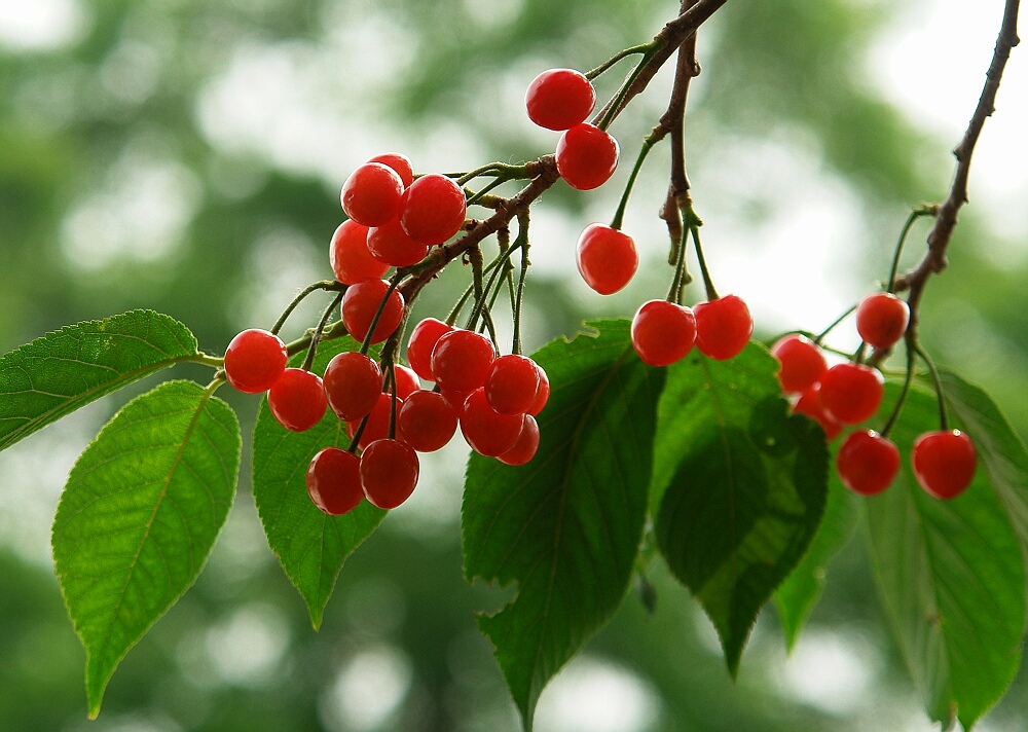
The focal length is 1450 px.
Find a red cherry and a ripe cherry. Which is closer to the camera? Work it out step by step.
Red cherry: at (559, 99), depth ≈ 19.9 cm
Ripe cherry: at (944, 463), depth ≈ 25.7 cm
Compare the depths: 19.9 < 25.7
Closer: red cherry
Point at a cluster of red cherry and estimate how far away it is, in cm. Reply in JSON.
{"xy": [861, 403], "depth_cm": 25.7}
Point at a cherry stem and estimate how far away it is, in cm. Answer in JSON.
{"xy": [631, 180], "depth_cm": 20.4}
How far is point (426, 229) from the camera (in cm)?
18.7
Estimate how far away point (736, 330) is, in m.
0.216
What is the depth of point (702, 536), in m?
0.241
